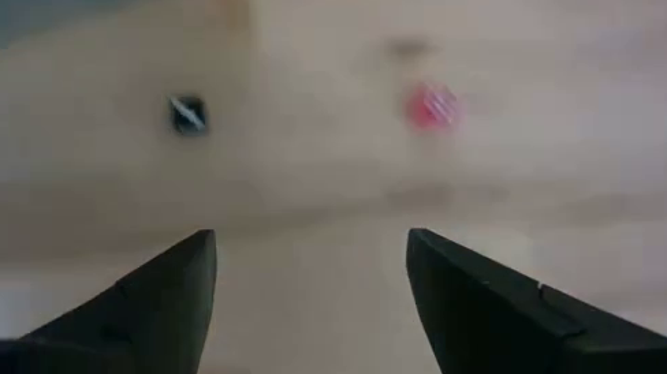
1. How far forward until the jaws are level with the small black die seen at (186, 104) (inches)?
roughly 3.7 inches
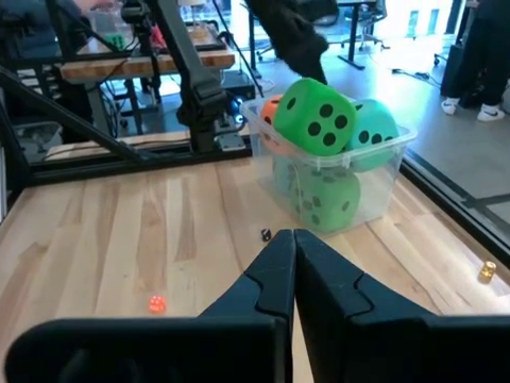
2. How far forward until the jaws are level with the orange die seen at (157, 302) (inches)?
roughly 10.0 inches
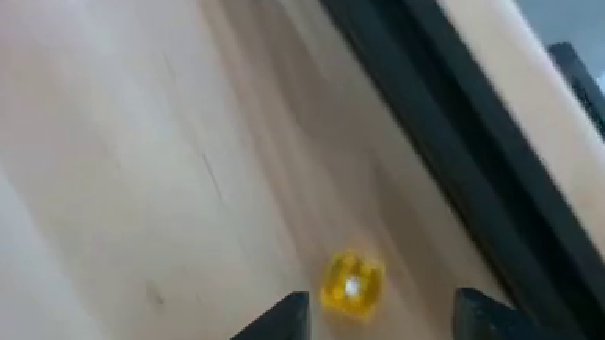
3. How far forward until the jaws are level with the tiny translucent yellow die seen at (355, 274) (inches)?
roughly 0.7 inches
